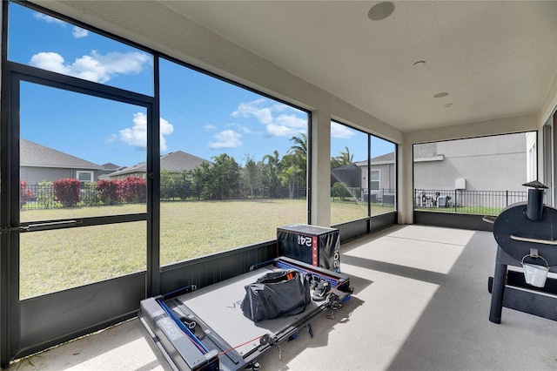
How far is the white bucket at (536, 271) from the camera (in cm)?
194.4
